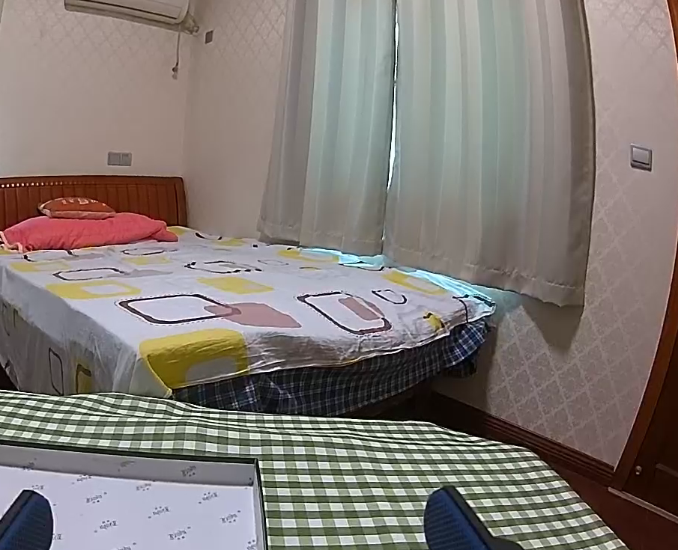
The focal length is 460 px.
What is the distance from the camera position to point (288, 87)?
7.447 feet

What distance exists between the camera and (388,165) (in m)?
2.075

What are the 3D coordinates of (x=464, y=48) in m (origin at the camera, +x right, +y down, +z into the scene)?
(0.567, -0.966, 1.725)

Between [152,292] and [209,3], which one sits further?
[209,3]

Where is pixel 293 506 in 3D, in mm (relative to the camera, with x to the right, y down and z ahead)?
(-43, 252, 455)

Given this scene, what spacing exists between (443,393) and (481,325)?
42.3 centimetres

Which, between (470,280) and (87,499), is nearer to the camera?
(87,499)

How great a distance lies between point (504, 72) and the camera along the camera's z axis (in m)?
1.627

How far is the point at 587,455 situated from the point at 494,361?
0.559 m

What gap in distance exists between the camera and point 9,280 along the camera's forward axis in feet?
4.258

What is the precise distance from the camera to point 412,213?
194.4 cm

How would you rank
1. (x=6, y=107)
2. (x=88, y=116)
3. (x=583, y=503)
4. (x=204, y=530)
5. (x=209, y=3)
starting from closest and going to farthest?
(x=204, y=530) → (x=583, y=503) → (x=6, y=107) → (x=88, y=116) → (x=209, y=3)

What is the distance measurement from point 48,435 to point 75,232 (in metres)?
1.850

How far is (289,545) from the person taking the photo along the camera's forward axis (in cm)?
39.0

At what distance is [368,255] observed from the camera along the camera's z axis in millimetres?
2126

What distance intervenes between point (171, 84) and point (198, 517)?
124.57 inches

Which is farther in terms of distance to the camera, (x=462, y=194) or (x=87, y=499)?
(x=462, y=194)

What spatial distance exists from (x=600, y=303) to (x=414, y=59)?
4.050ft

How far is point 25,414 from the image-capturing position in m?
0.531

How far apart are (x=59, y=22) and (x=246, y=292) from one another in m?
2.402

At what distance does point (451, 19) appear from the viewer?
174.6cm

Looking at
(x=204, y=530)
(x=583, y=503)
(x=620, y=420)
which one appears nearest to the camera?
(x=204, y=530)

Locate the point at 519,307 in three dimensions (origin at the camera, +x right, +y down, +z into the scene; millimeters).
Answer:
(730, 100, 1745)
